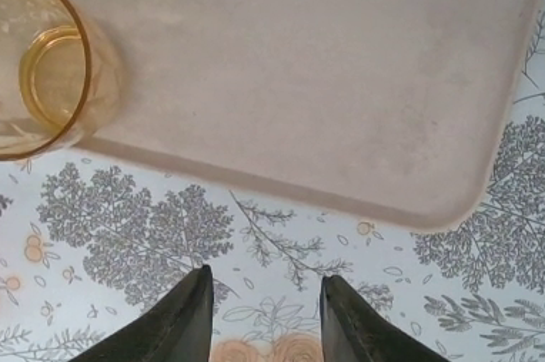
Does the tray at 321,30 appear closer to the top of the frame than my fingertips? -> Yes.
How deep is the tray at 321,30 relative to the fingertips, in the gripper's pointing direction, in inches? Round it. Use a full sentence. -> The fingertips would come level with the tray at 321,30 after a forward move of 8 inches.
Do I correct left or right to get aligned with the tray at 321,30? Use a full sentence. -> Horizontally, the tray at 321,30 is offset from the gripper to the right.
